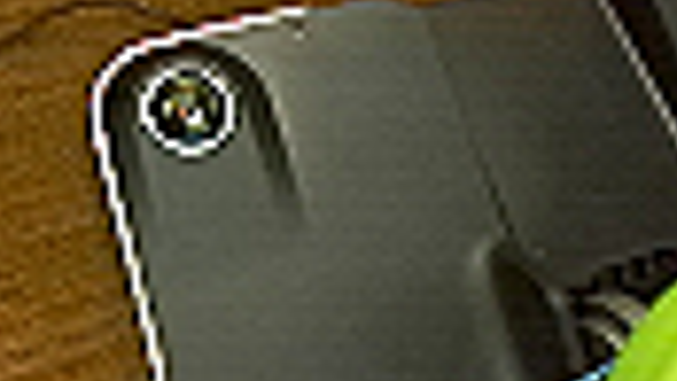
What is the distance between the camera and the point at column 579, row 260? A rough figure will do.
about 0.48 m
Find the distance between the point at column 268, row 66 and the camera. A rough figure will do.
about 0.47 m
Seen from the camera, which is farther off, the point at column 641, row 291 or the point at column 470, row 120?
the point at column 470, row 120
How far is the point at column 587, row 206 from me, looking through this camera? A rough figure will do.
about 0.50 m
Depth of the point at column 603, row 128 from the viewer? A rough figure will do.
about 0.52 m
